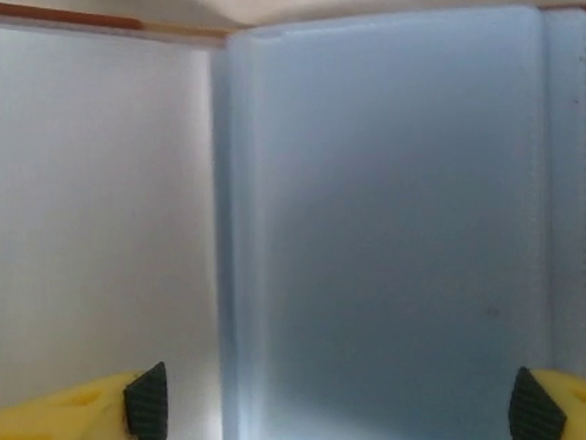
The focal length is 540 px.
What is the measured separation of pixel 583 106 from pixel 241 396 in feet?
0.296

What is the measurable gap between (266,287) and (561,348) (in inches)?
2.26

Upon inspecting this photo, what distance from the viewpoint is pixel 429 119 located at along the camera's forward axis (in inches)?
3.80

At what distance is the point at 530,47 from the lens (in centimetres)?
9.1

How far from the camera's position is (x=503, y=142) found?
3.66 inches

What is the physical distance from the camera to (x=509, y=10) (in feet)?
0.301

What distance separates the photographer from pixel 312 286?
10.9 cm

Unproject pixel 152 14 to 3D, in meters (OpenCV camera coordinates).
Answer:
(-0.033, -0.048, 0.126)

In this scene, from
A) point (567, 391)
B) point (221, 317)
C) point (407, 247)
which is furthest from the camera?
point (221, 317)

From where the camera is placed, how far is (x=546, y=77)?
0.092 metres

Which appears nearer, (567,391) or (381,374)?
(567,391)

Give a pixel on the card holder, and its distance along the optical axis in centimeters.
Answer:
[403,243], 9.9 centimeters

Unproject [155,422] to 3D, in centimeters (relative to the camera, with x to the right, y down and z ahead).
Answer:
(-2.4, 3.5, 9.8)

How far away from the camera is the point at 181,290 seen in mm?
120

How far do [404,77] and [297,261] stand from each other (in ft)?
0.136

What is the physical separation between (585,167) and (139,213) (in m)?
0.088

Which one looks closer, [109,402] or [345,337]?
[109,402]

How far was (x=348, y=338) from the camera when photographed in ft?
0.349
